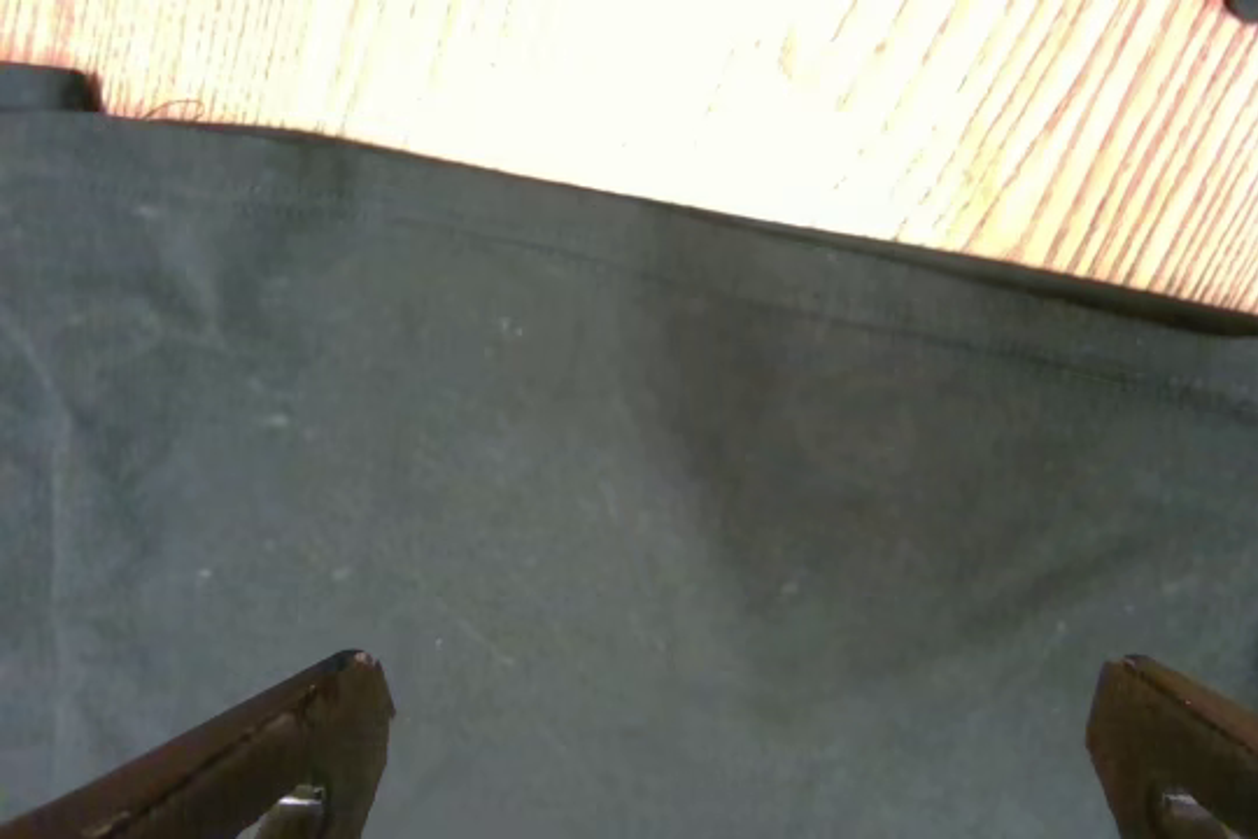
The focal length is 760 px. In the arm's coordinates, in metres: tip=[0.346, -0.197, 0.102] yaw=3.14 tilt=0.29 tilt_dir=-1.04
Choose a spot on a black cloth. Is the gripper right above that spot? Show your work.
Black cloth: pixel (741, 497)
Going straight down, the gripper lands at: (803, 475)
Gap right in the image ≈ -0.017 m
Gap up in the image ≈ -0.007 m
Image right, in the arm's axes = (cos(yaw), sin(yaw)) = (cos(3.14), sin(3.14)) = (-1.000, 0.002)
Image up, in the arm's axes = (-sin(yaw), cos(yaw)) = (-0.002, -1.000)
Move = gap right × image right + gap up × image up = -0.017 × (-1.000, 0.002) + (-0.007) × (-0.002, -1.000) = (0.017, 0.007) m
Goal = tip + move = (0.346, -0.197) + (0.017, 0.007) = (0.363, -0.190) m
Distance to move = √(0.017² + 0.007²) = 0.018 m
Lined up (within 0.02 m)? 0.018 < 0.02, so yes
